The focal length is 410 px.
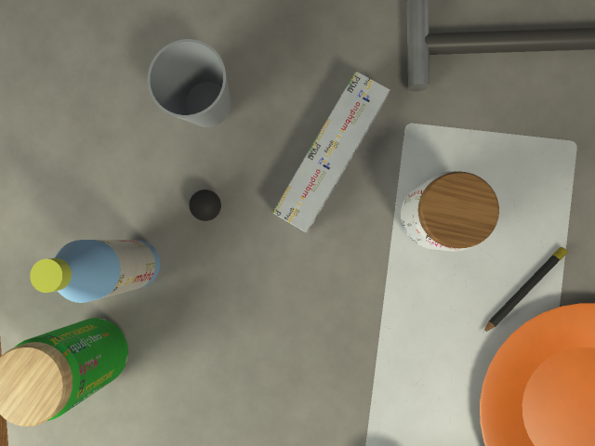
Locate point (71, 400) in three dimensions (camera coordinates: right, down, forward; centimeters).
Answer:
(-23.3, 18.2, 41.7)

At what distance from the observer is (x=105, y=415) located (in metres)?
0.529

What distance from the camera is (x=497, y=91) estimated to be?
1.690 feet

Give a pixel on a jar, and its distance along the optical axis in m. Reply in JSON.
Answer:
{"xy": [59, 370], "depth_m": 0.402}

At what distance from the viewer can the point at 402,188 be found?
517 millimetres

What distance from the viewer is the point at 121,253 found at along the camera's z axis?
1.445 ft

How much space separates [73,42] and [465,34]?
1.684ft

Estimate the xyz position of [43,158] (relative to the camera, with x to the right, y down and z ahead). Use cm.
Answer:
(-34.4, -8.7, 54.9)

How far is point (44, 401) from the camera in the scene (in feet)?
1.316

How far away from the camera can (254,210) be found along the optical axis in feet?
1.732

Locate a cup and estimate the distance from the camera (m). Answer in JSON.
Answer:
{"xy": [191, 83], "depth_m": 0.526}

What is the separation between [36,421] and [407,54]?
58.0cm

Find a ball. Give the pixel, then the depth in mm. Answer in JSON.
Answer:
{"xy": [204, 204], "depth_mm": 492}

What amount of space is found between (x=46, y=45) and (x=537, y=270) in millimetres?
707

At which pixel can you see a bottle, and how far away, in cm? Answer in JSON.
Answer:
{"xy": [97, 268], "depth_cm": 39.8}

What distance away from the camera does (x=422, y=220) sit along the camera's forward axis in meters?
0.420

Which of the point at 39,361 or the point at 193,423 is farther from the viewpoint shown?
the point at 193,423

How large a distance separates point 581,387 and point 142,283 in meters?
0.549

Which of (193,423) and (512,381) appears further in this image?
(193,423)

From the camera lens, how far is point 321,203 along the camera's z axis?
482 mm
